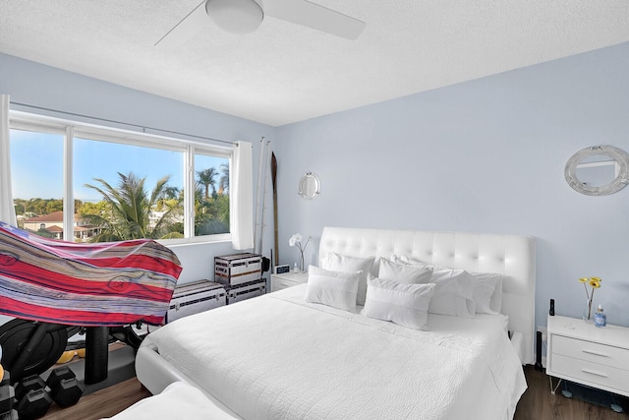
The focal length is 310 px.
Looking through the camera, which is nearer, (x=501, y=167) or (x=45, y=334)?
(x=45, y=334)

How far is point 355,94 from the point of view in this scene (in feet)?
10.6

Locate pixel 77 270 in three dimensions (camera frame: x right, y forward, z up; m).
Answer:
(-1.52, 2.00, -0.38)

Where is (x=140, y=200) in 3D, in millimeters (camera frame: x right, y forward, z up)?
(-1895, 3395, 107)

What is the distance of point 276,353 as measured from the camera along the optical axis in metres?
1.80

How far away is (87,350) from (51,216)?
4.37 ft

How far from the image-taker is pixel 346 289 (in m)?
2.62

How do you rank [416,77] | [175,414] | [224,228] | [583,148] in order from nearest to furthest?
[175,414] → [583,148] → [416,77] → [224,228]

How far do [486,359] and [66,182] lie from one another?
3604 millimetres

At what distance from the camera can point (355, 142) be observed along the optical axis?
3.67 meters

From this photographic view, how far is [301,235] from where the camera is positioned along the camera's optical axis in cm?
419

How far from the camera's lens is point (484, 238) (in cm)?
270

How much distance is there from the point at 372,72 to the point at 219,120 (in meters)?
2.05

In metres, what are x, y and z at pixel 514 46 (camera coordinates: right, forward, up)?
(1.44, 2.25, 1.18)

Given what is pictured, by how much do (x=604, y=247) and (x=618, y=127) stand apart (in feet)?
2.85

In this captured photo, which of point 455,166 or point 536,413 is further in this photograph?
point 455,166

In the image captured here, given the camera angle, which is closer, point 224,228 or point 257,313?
point 257,313

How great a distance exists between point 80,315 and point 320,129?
307 cm

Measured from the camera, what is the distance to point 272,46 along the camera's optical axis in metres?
2.26

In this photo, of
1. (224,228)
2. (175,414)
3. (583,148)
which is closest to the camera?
(175,414)

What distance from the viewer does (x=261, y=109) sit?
3738 millimetres

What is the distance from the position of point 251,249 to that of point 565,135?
354 cm

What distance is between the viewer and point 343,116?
3.78 metres
